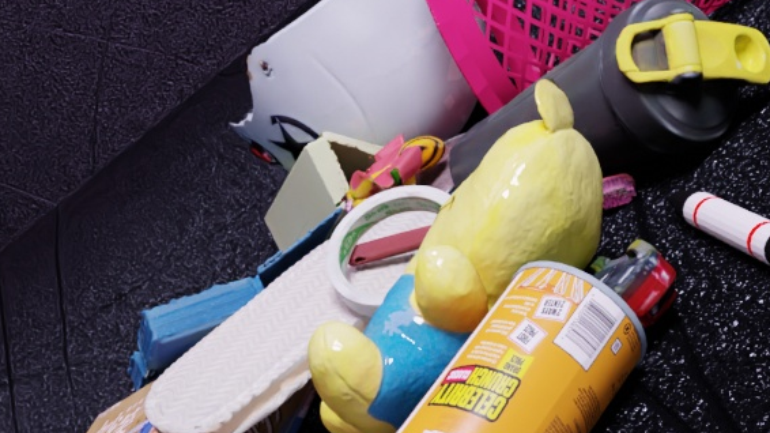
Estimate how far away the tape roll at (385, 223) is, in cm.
78.9
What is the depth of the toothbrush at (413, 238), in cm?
79.8
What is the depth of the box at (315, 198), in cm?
107.0
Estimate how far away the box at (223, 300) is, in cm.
99.2
